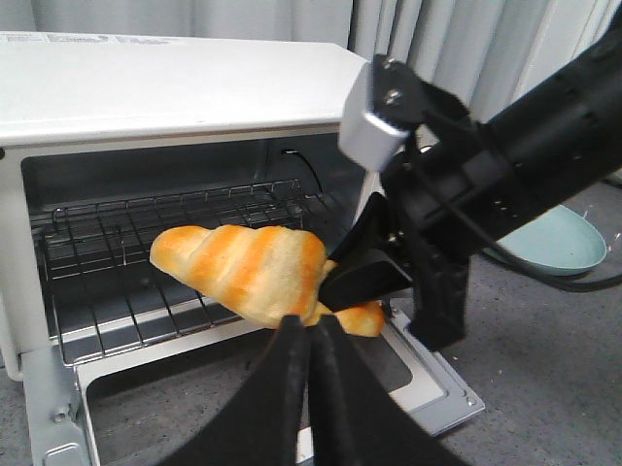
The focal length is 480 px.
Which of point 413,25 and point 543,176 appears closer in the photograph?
point 543,176

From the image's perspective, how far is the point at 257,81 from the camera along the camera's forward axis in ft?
1.215

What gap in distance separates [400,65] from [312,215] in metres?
0.286

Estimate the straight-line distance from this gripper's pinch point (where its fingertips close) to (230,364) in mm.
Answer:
297

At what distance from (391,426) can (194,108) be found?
27.1 cm

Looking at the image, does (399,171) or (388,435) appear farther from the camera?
(399,171)

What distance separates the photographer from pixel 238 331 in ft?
1.238

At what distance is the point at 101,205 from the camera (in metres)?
0.453

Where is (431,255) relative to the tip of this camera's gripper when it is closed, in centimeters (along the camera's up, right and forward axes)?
(1.3, 5.9, 11.6)

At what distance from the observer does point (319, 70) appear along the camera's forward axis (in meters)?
0.423

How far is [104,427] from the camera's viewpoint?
332 mm

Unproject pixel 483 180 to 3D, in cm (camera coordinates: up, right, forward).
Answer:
(1.6, 7.9, 22.2)

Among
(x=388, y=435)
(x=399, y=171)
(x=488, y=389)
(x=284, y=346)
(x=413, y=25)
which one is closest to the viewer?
(x=388, y=435)

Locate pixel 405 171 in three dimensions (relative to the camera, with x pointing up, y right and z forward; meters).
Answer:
(0.022, 0.049, 0.252)

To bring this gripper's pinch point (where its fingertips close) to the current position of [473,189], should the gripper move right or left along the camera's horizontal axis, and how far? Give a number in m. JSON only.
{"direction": "right", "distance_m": 0.076}

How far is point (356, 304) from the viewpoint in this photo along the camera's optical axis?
294mm

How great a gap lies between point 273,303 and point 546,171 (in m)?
0.156

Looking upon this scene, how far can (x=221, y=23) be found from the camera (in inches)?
24.21

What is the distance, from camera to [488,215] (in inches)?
9.00

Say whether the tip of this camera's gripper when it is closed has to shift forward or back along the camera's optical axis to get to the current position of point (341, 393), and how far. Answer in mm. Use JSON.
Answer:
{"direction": "back", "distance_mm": 38}

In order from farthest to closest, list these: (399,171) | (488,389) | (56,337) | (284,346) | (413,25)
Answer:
(413,25)
(488,389)
(56,337)
(399,171)
(284,346)

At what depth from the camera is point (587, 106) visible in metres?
0.199

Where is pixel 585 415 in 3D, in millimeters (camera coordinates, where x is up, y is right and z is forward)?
(-167, 227, 401)

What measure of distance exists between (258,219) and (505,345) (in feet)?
0.911

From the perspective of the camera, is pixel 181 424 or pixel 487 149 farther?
pixel 181 424

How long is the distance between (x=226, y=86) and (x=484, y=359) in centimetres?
32.6

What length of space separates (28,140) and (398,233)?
0.198 meters
